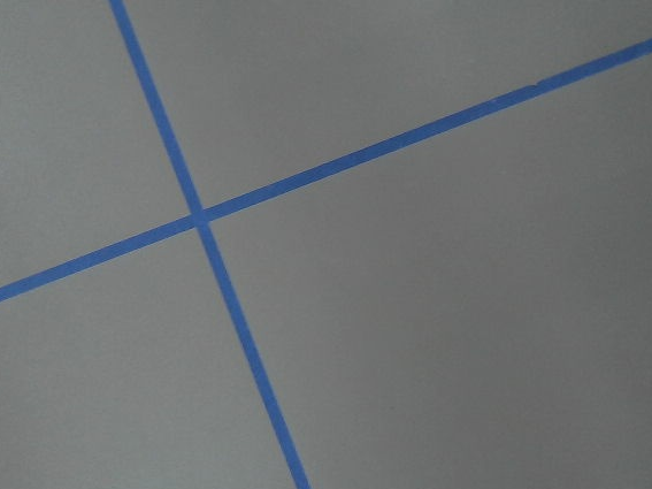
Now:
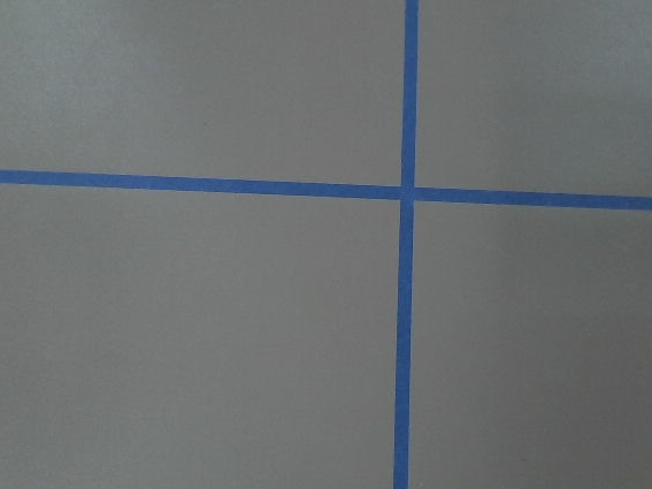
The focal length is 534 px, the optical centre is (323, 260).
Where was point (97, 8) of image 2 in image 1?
out of view
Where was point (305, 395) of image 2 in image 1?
[234, 380]
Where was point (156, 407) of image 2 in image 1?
[95, 436]
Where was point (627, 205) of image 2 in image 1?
[490, 106]
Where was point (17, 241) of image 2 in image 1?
out of view
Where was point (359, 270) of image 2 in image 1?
[250, 247]
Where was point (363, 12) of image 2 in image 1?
out of view
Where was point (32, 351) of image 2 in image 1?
out of view
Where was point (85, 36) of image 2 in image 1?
out of view
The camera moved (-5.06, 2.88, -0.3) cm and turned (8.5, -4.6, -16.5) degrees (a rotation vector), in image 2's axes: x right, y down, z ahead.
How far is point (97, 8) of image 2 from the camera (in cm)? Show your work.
In image 1: out of view, so can't triangulate
Estimated depth ≈ 40.3 cm
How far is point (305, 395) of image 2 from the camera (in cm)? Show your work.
In image 1: (234, 380)
Lens distortion: small
Corrected for the turn = (234, 380) rotated by (-8.5, 4.6, 16.5) degrees = (232, 438)
Disparity in x = 232 - 305 = -73 px
Pixels from centre = 232 - 323 = -91 px
Depth = (focal length * move right - pixels from centre * move ahead) / disparity = (534 * (-5.06) - (-91) * (-0.3)) / (-73) = (-2702.04 - 27.3) / (-73) = -2729.34 / (-73) = 37.4 cm
